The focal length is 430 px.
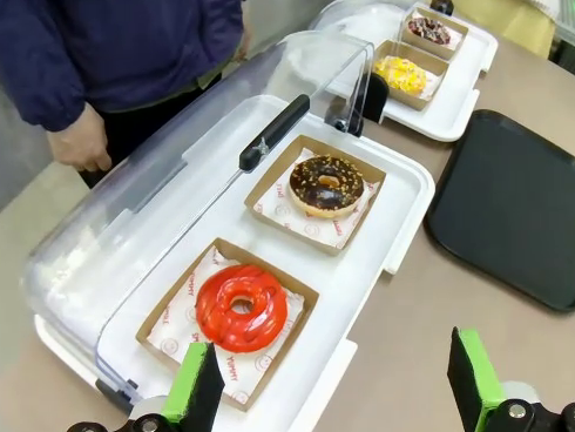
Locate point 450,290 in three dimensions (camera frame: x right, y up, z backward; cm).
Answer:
(19.3, -8.9, -47.7)

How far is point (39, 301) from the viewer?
1.305 feet

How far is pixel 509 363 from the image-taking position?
0.42 metres

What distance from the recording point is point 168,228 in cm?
50.0

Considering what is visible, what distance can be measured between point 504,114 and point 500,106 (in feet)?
0.08

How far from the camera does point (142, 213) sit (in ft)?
1.64

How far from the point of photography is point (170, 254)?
48.1 cm

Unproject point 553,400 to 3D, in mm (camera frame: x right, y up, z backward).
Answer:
(308, -216, -394)

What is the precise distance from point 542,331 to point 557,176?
0.31 metres

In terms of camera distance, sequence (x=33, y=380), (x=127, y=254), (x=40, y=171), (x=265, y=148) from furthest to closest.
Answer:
(x=40, y=171) > (x=127, y=254) > (x=33, y=380) > (x=265, y=148)

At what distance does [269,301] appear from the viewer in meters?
0.41

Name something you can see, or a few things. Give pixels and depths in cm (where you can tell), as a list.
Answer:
- raised clear lid (132, 206)
- red donut (241, 305): 41.7 cm

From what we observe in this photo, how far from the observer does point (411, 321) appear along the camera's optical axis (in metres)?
0.45

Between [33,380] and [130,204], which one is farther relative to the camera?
[130,204]

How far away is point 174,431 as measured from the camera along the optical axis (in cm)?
9.1

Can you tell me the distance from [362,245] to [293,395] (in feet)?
0.64

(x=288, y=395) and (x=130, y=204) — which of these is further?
(x=130, y=204)

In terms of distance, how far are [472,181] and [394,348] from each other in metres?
0.30
